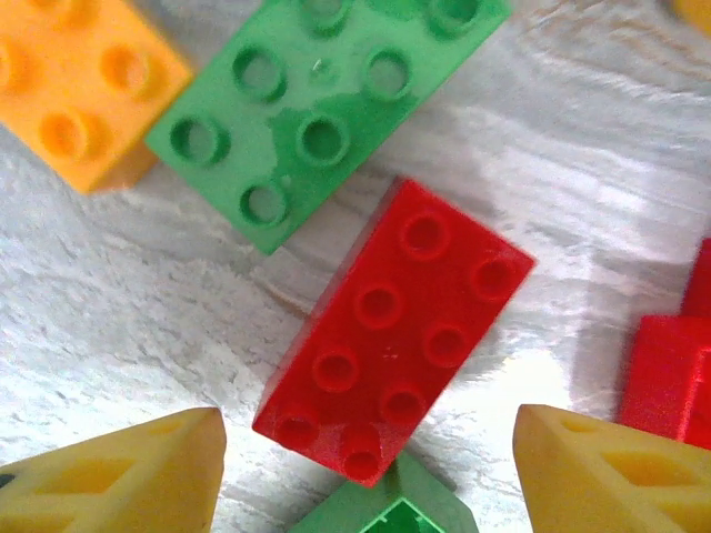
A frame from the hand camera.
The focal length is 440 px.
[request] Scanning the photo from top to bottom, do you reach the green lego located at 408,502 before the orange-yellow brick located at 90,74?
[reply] no
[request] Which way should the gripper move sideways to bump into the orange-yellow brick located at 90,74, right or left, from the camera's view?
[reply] left
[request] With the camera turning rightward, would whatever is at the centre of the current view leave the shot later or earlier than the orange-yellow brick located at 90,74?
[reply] later
